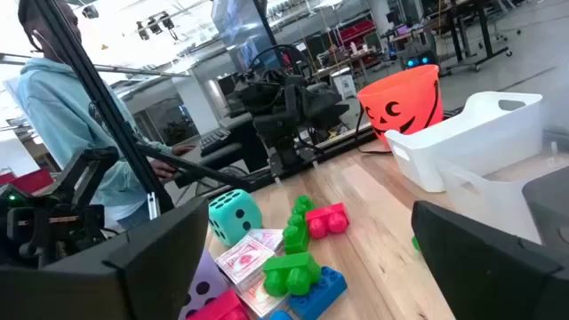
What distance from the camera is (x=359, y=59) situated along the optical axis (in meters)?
4.987

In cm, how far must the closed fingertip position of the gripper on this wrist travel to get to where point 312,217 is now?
35.5

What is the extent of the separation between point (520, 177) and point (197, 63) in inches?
204.96

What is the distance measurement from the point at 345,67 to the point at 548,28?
2.864m

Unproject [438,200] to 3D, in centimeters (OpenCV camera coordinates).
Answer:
(22.2, 5.6, 41.5)

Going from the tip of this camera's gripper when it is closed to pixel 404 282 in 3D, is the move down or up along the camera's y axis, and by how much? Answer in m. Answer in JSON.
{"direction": "down", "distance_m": 0.111}

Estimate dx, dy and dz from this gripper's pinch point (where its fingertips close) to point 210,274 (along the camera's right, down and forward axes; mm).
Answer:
(-106, 125, 257)

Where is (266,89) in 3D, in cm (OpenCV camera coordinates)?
(-4.0, -15.2, 61.1)

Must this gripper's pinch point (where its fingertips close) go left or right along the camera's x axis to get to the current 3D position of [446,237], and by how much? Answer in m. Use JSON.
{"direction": "right", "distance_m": 0.038}

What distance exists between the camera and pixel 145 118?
5078mm

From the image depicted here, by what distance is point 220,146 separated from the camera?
124.0cm

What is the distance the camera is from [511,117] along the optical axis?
0.395 meters

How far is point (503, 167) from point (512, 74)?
12.711ft

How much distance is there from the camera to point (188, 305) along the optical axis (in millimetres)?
355

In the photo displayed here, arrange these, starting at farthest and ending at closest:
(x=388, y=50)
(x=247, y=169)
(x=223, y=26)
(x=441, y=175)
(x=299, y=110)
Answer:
(x=388, y=50), (x=223, y=26), (x=247, y=169), (x=299, y=110), (x=441, y=175)

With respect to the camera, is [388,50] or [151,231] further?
[388,50]

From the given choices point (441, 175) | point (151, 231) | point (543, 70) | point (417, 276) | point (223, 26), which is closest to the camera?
point (151, 231)

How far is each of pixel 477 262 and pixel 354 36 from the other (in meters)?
5.438

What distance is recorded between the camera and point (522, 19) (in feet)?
14.415

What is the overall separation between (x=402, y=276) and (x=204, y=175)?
57.0cm

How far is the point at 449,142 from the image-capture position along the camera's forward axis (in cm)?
39.9

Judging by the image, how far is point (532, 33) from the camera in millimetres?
4257

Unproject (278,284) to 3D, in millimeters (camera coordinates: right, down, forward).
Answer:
(-7, 140, 330)

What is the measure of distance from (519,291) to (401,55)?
17.596 ft

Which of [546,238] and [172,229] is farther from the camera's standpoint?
[546,238]

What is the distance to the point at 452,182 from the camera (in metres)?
0.357

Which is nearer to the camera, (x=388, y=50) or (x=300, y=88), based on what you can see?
(x=300, y=88)
